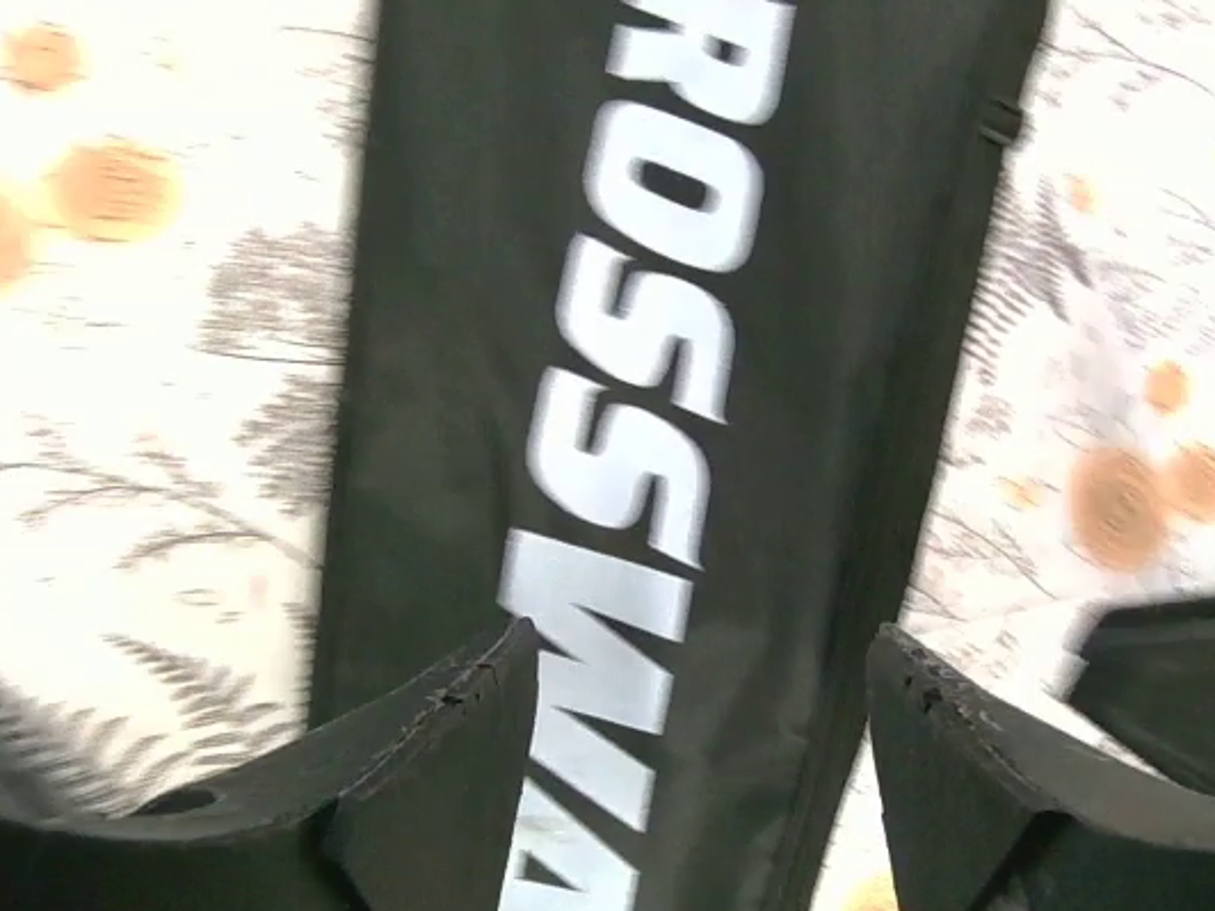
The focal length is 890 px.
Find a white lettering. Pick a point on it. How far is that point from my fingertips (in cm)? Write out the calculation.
Where the fingertips would meet: at (697, 644), depth ≈ 14.9 cm
White lettering: at (638, 138), depth ≈ 27.2 cm
Ahead = object depth - fingertip depth = 27.2 - 14.9 = 12.3 cm
Right of the fingertips ≈ -2.0 cm
Down from the fingertips ≈ -13.9 cm
Straight-line distance = √(ahead² + right² + down²) = √(12.3² + (-2.0)² + (-13.9)²) = 18.7 cm
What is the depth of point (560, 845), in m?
0.229
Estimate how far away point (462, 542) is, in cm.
23.7
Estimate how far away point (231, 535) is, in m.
0.234
